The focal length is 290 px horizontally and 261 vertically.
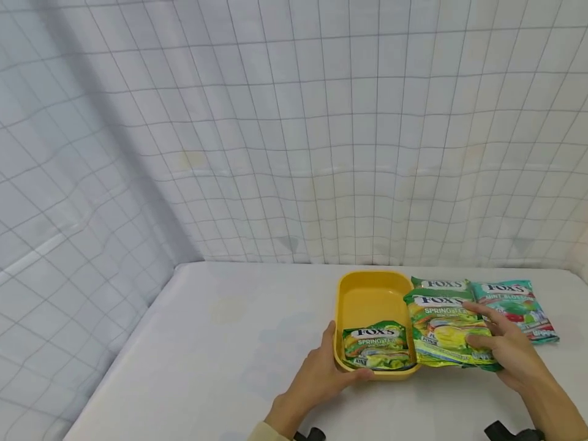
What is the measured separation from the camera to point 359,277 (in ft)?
2.094

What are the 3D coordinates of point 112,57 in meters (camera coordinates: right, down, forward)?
(-0.292, -0.294, 0.529)

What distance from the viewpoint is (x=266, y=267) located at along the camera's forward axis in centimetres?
80.5

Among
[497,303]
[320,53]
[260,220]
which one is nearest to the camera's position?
[320,53]

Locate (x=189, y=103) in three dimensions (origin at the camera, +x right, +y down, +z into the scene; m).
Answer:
(-0.187, -0.234, 0.566)

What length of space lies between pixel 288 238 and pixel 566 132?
0.617 metres

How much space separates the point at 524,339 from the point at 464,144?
14.52 inches

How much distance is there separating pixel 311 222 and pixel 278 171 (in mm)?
159

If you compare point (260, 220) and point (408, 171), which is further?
point (260, 220)

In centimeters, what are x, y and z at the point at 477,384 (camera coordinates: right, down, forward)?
(33.0, 33.1, 48.8)

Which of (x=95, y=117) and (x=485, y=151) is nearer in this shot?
(x=485, y=151)

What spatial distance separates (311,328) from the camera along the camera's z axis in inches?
24.63

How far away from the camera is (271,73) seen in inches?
19.59

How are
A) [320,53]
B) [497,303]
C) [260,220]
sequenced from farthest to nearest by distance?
[260,220]
[497,303]
[320,53]

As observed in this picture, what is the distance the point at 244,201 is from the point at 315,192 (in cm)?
16.9

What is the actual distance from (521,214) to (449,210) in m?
0.171

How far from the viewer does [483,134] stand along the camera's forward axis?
0.496 m

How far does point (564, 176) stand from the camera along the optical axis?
510 millimetres

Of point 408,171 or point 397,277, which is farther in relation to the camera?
point 397,277

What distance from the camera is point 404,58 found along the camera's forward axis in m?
0.446

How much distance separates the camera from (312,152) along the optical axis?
22.85 inches

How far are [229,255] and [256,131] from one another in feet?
1.289

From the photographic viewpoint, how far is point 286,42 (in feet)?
1.531
